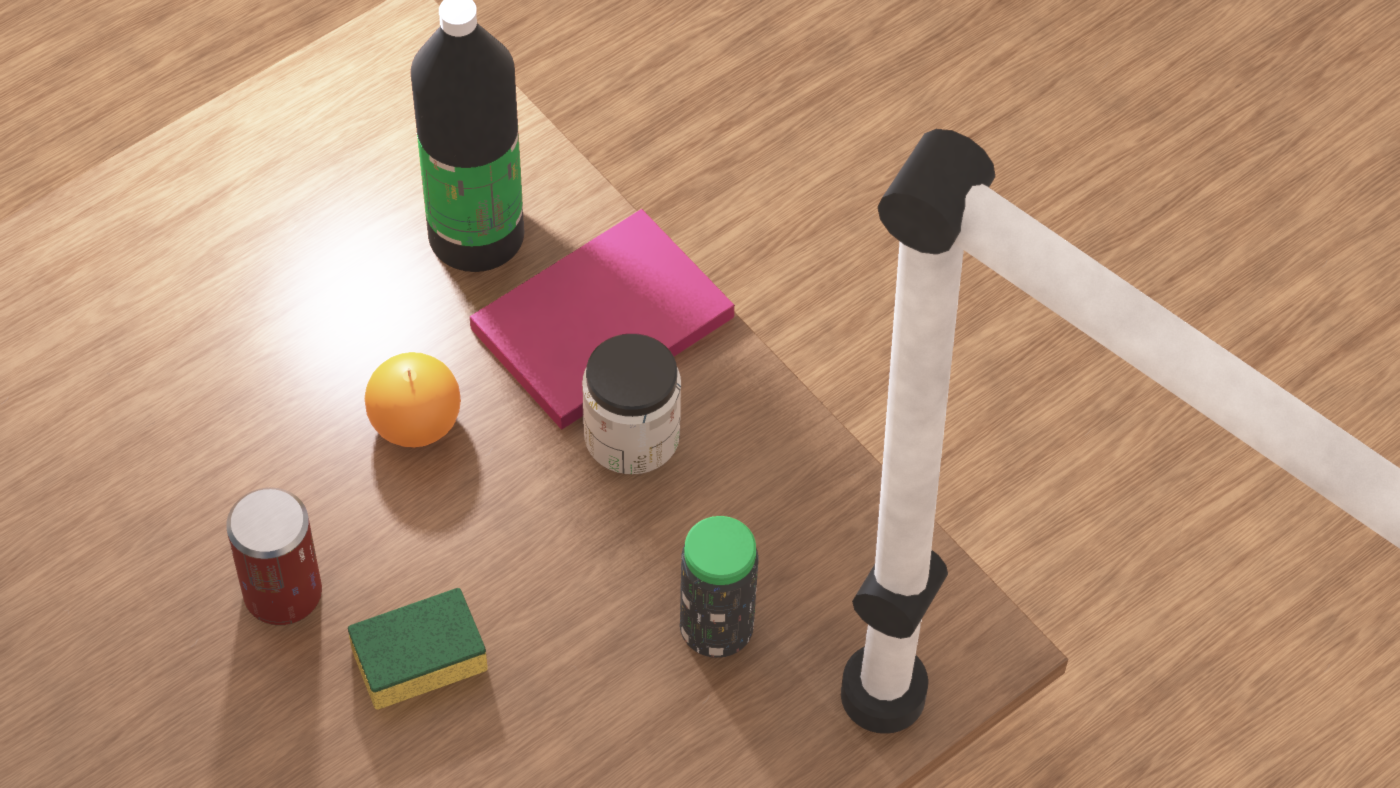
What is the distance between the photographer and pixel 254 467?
2454 millimetres

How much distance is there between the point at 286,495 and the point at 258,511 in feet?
0.086

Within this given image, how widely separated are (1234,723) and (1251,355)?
0.489 m

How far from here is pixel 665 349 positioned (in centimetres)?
240.0

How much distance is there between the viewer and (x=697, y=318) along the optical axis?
2.521 m

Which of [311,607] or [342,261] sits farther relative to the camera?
[342,261]

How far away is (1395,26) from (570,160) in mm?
1463

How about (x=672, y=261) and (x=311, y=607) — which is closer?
(x=311, y=607)

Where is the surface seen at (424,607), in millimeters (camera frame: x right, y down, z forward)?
(-227, 176, 2341)

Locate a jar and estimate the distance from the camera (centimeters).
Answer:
(718, 586), 226.0 centimeters

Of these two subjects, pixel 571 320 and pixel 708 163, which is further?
pixel 708 163

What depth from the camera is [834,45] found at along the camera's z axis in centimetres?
362.7

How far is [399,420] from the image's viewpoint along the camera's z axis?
2.413 meters

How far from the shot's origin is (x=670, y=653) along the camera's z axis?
2.364m

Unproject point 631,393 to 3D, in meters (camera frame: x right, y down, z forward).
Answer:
(-0.057, 0.000, 2.375)

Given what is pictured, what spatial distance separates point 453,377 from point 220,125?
395 mm

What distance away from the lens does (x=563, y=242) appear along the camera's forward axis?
8.493 feet

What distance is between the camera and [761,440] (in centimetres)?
247.8
